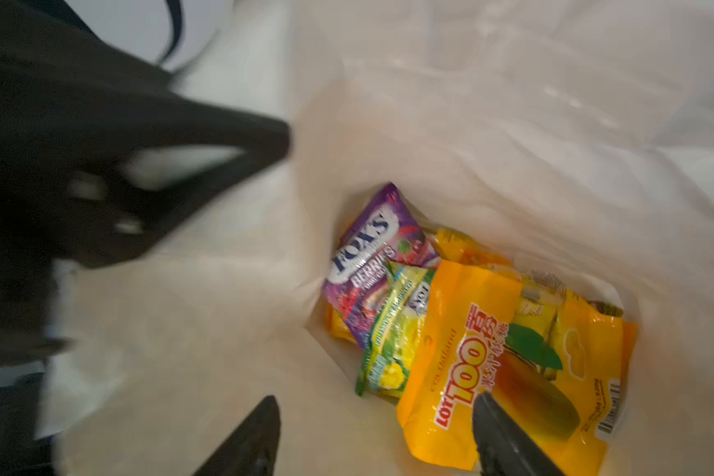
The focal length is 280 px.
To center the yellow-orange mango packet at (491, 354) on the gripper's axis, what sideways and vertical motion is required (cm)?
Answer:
It's 8.7cm right and 7.1cm down.
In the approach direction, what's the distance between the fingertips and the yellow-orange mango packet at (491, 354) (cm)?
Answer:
8.8cm more.
